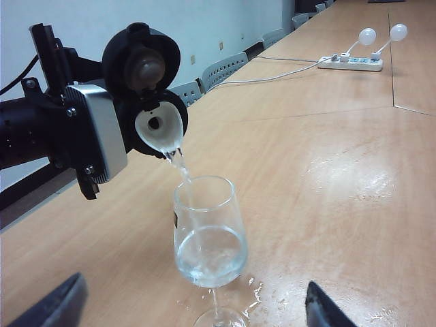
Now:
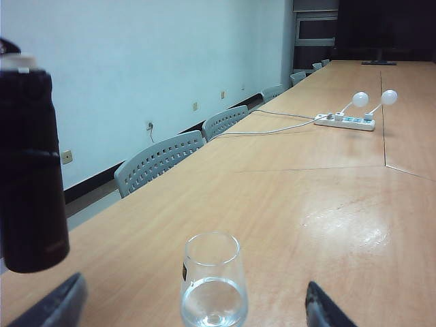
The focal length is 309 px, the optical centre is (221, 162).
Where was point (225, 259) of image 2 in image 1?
[221, 204]
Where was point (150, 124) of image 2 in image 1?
hidden
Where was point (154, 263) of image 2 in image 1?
[154, 216]
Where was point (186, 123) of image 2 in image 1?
[184, 78]
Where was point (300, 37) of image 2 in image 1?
out of view
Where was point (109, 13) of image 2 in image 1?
out of view
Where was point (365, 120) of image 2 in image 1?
[372, 60]
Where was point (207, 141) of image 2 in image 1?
[205, 92]
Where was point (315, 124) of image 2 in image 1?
[319, 67]
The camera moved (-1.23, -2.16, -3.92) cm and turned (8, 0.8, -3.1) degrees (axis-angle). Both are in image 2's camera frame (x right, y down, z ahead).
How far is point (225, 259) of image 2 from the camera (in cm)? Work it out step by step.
Match in image 1: (221, 204)
Lens distortion: small
Corrected for the turn = (221, 204) rotated by (-8, -0.8, 3.1) degrees = (213, 249)
Disparity in x = 213 − 225 = -12 px
Pixels from centre = 213 − 221 = -8 px
Depth = (focal length × move right − pixels from centre × move ahead) ÷ disparity = (309 × (-1.23) − (-8) × (-3.92)) ÷ (-12) = (-380.07 − 31.36) ÷ (-12) = -411.43 ÷ (-12) = 34.3 cm
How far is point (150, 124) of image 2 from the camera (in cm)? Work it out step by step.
Match in image 1: hidden, so can't triangulate
Estimated depth ≈ 327.0 cm
